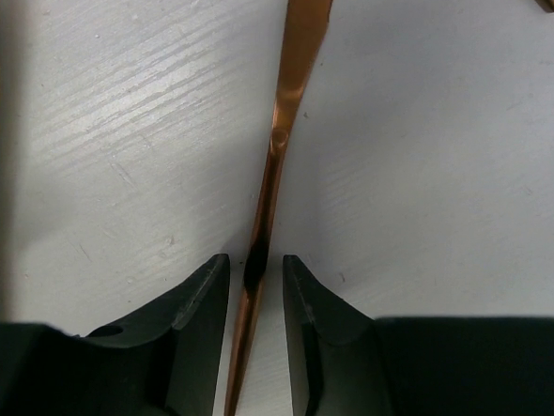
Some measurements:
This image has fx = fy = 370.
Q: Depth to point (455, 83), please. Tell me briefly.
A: The camera sees point (455, 83) at a depth of 12.9 centimeters.
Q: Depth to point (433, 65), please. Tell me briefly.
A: The camera sees point (433, 65) at a depth of 12.7 centimeters.
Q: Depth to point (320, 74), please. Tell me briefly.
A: The camera sees point (320, 74) at a depth of 12.6 centimeters.
